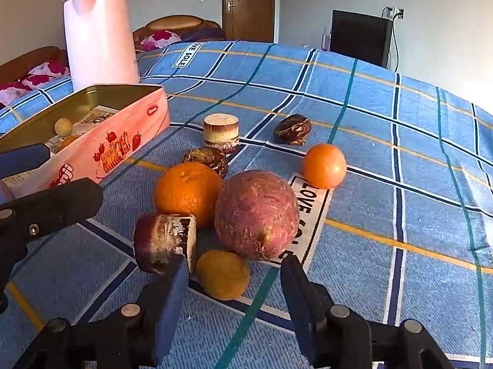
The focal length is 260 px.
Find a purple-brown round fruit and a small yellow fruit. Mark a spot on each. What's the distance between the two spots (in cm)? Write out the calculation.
Purple-brown round fruit: at (257, 215), depth ≈ 12.1 cm
Small yellow fruit: at (222, 274), depth ≈ 12.1 cm
Gap in the image plane ≈ 3.3 cm
Depth gap = 12.1 - 12.1 = 0.0 cm
Distance = √(gap in the image plane² + depth gap²) = √(3.3² + 0.0²) = 3.3 cm
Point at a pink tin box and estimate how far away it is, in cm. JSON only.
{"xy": [113, 146], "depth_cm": 21.4}
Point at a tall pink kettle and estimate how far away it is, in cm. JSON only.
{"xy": [101, 34], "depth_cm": 32.7}
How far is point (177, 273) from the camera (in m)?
0.10
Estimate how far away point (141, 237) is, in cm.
12.5
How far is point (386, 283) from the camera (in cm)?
13.1
